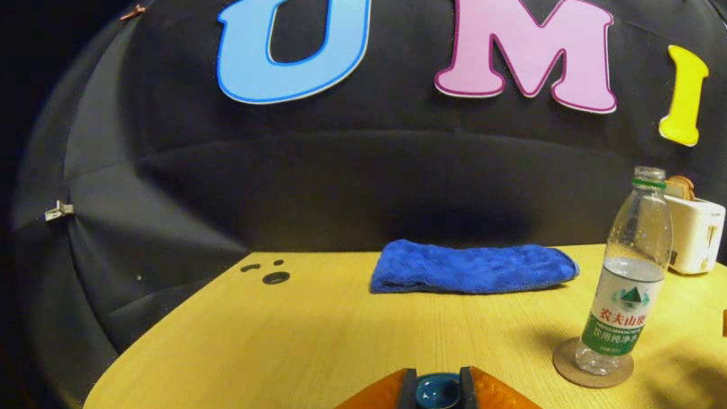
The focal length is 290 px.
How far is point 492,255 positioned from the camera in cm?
48.0

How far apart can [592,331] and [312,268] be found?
49.3 centimetres

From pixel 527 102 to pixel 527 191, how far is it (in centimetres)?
19.4

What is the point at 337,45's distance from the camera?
0.425m

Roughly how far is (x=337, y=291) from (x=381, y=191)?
0.217 m

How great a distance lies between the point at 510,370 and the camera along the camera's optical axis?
207mm

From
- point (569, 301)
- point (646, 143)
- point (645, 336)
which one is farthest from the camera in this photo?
point (646, 143)

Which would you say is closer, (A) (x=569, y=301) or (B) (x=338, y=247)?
(A) (x=569, y=301)

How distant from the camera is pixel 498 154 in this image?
457 millimetres

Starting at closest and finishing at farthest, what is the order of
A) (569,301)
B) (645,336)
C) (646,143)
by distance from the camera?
1. (645,336)
2. (569,301)
3. (646,143)

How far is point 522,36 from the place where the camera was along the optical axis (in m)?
0.360

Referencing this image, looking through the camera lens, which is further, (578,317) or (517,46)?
(517,46)

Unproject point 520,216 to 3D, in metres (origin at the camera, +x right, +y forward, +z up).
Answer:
(0.303, 0.490, -0.020)

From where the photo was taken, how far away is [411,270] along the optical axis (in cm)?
44.0

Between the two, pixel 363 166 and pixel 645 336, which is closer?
pixel 645 336

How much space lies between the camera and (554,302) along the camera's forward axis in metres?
0.310

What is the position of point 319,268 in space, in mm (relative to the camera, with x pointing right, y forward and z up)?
(-92, 551, -142)

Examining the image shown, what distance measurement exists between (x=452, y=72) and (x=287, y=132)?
0.308 m

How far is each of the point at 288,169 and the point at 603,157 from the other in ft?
2.027

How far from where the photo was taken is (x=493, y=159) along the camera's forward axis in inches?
18.21

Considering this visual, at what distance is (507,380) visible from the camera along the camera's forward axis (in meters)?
0.192

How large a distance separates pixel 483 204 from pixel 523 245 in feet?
0.391

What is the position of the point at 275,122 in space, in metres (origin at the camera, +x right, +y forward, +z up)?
(-0.169, 0.495, 0.174)
